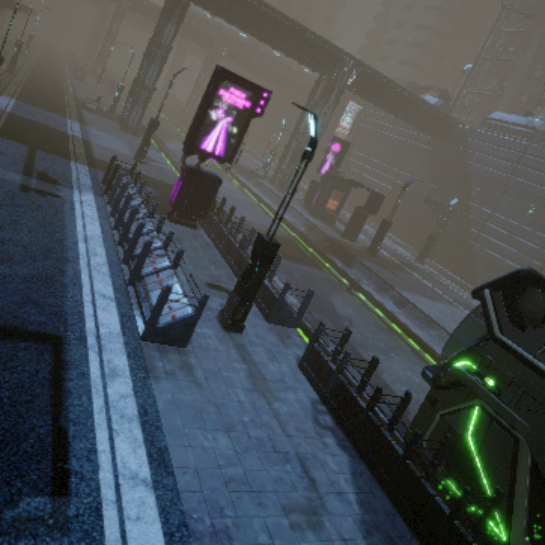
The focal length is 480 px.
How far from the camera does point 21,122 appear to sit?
22.3 meters

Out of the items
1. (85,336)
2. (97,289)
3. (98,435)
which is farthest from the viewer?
(97,289)

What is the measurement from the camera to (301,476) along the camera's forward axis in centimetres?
857

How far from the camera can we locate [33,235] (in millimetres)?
12176

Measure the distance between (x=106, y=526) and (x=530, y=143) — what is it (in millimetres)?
39888

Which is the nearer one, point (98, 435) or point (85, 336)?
point (98, 435)

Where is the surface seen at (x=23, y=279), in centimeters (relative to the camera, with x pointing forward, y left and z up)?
(1016, 514, -6)

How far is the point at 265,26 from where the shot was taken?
32300 mm

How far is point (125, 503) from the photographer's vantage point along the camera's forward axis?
6.58 meters

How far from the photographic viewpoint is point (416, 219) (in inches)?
1751

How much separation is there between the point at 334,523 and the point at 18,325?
20.3 feet

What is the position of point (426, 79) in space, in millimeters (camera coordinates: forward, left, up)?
(72838, -24667, 31087)

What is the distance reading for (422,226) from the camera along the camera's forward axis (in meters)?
44.0

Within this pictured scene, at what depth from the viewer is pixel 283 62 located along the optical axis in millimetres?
68352

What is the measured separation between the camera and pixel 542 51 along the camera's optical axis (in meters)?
52.6

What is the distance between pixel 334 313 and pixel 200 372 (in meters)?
11.4

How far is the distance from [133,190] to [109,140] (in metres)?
12.2

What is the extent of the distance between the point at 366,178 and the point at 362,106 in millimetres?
9750

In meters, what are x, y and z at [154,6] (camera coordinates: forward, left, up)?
(60.48, 15.83, 35.73)

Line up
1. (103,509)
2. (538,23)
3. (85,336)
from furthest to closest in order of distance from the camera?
1. (538,23)
2. (85,336)
3. (103,509)

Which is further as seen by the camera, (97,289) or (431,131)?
(431,131)

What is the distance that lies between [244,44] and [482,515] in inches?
2689
